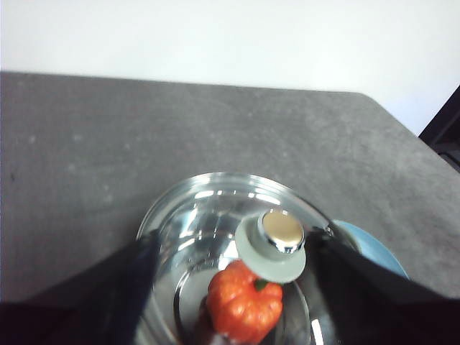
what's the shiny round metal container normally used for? holding or preparing food
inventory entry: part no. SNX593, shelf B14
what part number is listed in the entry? the part number is SNX593.
Please tell me whether the object seen at (194, 216) or the orange pumpkin seen at (240, 305) is farther from the camera. object seen at (194, 216)
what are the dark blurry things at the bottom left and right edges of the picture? they look like the fingers of the gripper.
Estimate the object seen at (277, 241)'s real width, not how big it looks in the image. [inches] 2.3
How far is the orange pumpkin seen at (240, 305) to the object seen at (277, 241) (inches)? 3.4
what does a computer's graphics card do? it processes and produces the images shown on the screen.
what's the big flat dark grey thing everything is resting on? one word table
